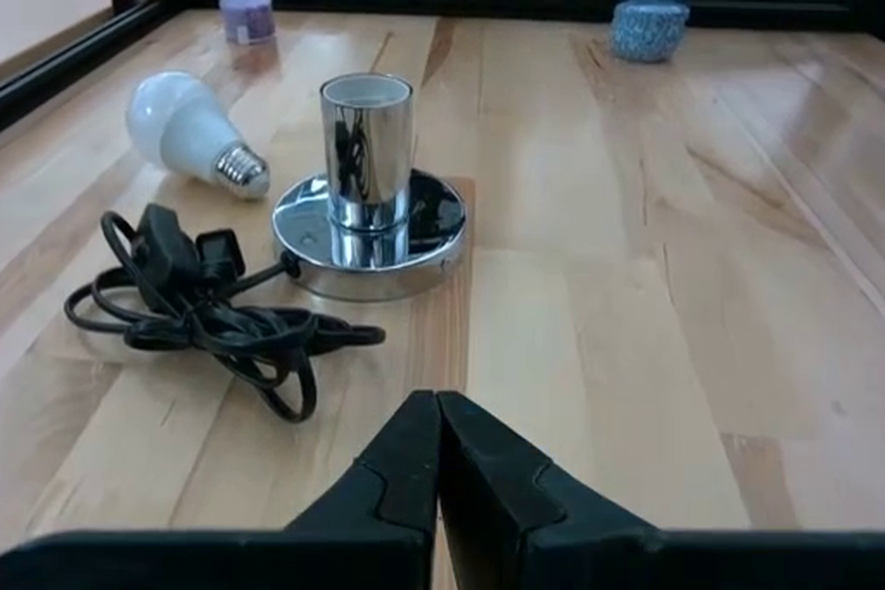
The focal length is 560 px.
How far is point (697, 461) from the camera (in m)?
0.193
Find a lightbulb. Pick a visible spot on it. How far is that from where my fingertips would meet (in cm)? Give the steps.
Where the fingertips would meet: pixel (436, 415), depth ~ 11.0 cm
Lightbulb: pixel (182, 130), depth ~ 29.9 cm
Forward = object depth - fingertip depth = 29.9 - 11.0 = 18.9 cm
Right of the fingertips ~ -11.9 cm
Down from the fingertips ~ -11.9 cm
Straight-line distance = sqrt(forward**2 + right**2 + down**2) = sqrt(18.9**2 + (-11.9)**2 + (-11.9)**2) = 25.3 cm
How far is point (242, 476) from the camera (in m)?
0.190
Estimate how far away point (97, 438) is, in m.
0.201
